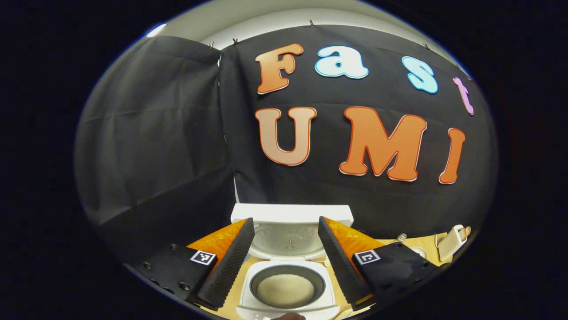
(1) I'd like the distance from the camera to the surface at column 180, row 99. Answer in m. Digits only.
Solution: 0.509
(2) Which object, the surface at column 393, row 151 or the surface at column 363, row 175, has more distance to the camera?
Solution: surface at column 363, row 175
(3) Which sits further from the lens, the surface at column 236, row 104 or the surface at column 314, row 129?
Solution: surface at column 236, row 104
